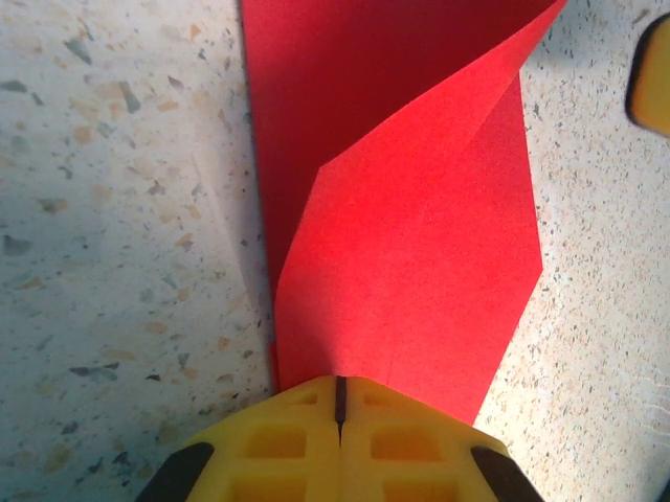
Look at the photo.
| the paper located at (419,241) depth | 4 inches |
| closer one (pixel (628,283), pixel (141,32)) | pixel (141,32) |
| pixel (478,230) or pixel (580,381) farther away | pixel (580,381) |
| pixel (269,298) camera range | 3 inches |
